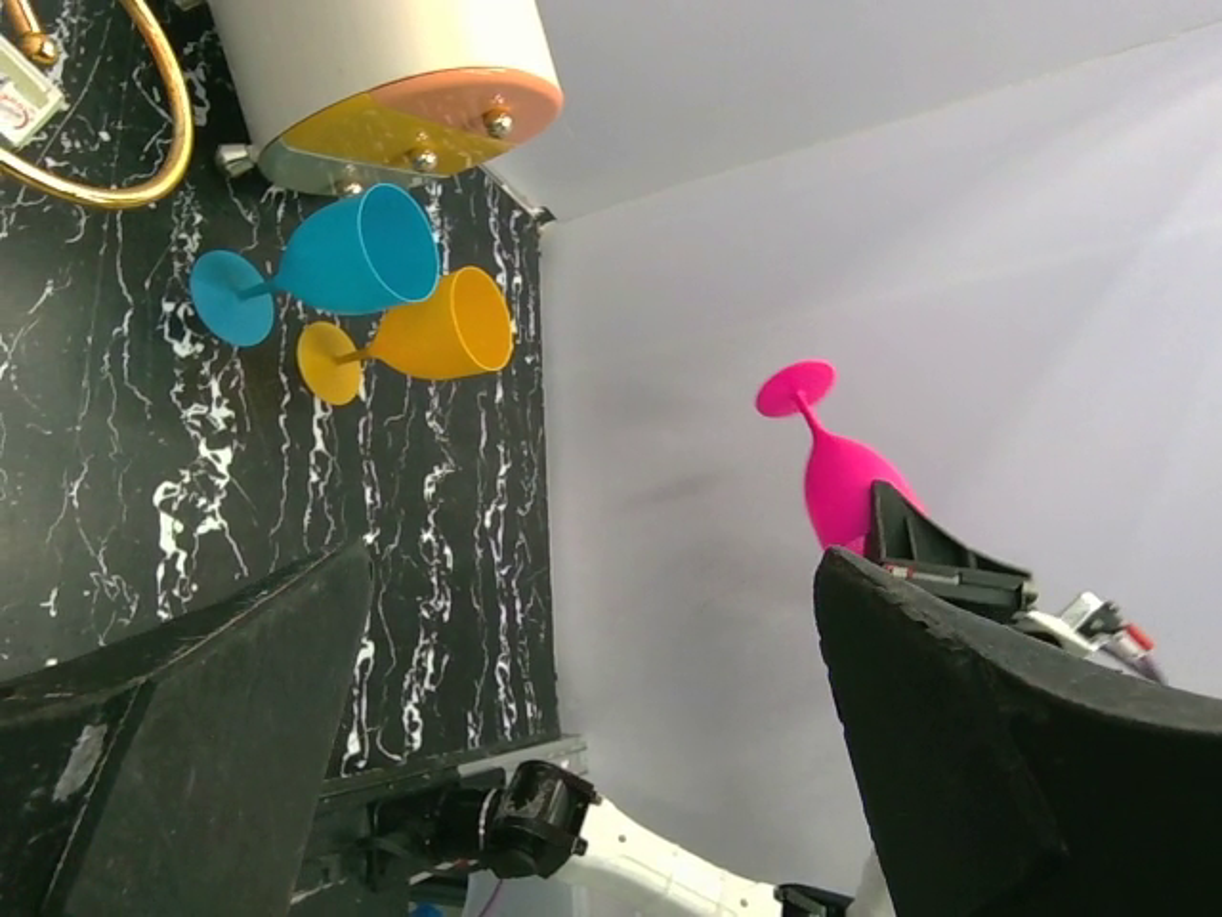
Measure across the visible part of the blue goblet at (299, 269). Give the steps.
True span ≈ 18.3 cm
Edges: (192, 299), (432, 233)
Apparent span = sqrt((432 - 192)^2 + (299 - 233)^2) = 249 px
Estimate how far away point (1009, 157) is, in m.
0.85
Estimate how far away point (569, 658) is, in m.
0.97
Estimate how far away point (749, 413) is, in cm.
93.9
